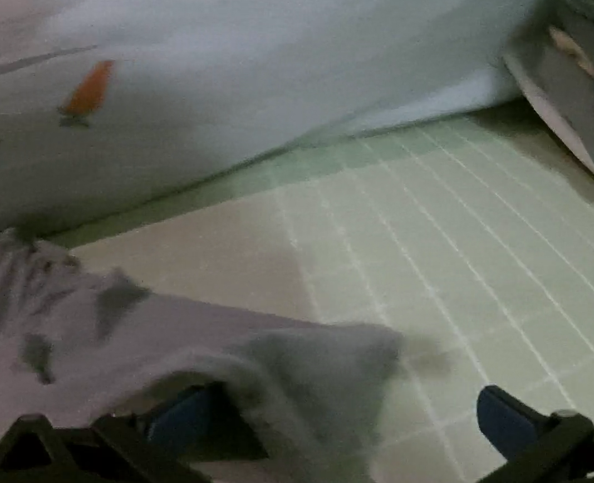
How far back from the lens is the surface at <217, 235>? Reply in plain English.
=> The z-distance from the camera to the surface at <217, 235> is 36.7 centimetres.
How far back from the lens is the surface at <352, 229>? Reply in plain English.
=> The z-distance from the camera to the surface at <352, 229> is 33.7 centimetres.
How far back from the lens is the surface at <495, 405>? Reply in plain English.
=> The z-distance from the camera to the surface at <495, 405> is 10.2 centimetres.
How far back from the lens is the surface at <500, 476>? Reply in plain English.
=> The z-distance from the camera to the surface at <500, 476> is 5.5 centimetres.
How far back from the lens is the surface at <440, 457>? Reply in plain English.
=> The z-distance from the camera to the surface at <440, 457> is 17.1 centimetres.
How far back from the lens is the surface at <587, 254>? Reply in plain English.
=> The z-distance from the camera to the surface at <587, 254> is 26.2 centimetres.
